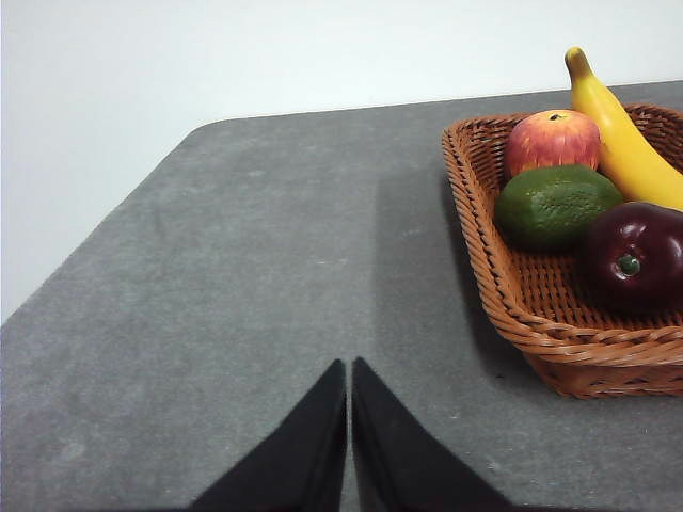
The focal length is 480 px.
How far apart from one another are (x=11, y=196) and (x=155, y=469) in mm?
730

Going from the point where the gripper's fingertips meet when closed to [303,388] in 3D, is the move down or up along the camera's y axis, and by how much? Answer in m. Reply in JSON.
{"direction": "down", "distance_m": 0.044}

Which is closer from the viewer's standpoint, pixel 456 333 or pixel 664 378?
pixel 664 378

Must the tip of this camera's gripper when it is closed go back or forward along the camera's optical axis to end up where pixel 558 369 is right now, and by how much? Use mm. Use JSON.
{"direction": "forward", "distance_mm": 107}

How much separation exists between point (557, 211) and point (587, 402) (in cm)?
12.0

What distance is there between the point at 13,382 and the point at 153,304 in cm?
9.4

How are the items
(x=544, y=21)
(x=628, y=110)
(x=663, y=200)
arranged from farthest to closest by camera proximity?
(x=544, y=21), (x=628, y=110), (x=663, y=200)

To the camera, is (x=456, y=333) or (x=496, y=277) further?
(x=456, y=333)

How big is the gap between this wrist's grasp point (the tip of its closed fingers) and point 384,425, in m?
0.035

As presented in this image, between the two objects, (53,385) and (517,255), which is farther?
(517,255)

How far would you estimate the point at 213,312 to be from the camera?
33.7cm

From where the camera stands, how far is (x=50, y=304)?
14.33 inches

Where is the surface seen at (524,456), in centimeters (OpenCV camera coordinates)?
(8.1, 9.2, 22.5)

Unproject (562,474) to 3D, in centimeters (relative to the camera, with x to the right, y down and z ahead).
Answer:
(9.5, 9.7, 21.6)

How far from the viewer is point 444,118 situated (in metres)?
0.632

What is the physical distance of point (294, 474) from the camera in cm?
7.5

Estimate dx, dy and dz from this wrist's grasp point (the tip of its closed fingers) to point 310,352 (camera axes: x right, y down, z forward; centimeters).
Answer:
(-2.5, 2.9, 17.2)

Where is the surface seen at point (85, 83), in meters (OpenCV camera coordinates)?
(-0.375, -0.247, 0.694)

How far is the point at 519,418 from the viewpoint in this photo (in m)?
0.242

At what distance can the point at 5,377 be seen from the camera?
30.4 centimetres

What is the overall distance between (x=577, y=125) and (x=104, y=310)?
0.369 meters

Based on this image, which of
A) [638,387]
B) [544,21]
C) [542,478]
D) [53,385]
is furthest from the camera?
[544,21]

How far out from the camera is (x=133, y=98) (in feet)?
2.305

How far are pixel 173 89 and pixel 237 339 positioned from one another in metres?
0.513

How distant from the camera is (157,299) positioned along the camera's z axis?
0.356 metres

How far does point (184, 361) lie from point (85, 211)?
611 millimetres

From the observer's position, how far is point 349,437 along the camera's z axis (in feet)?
0.787
